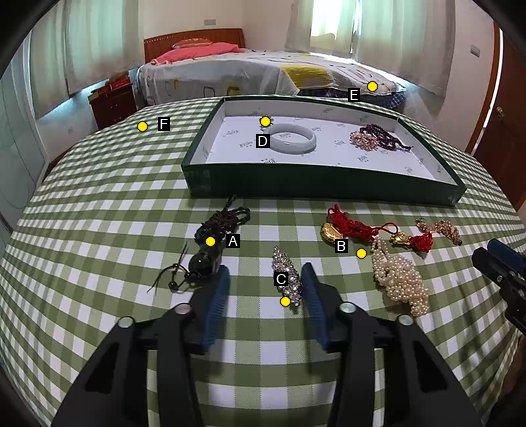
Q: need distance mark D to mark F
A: A straight line from mark D to mark F would be 25.1 centimeters long.
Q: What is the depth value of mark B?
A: The distance between the camera and mark B comes out to 14.3 centimeters.
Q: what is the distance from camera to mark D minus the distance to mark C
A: Behind mark C, at a greater camera distance, sits mark D, by 15.3 centimeters.
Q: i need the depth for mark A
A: The distance between the lens and mark A is 13.8 centimeters.
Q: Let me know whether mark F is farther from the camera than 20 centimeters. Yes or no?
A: Yes
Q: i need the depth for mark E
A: Mark E has a depth from the camera of 84.3 centimeters.
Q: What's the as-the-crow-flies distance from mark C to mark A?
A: Measured point to point, mark C and mark A are 6.6 centimeters apart.
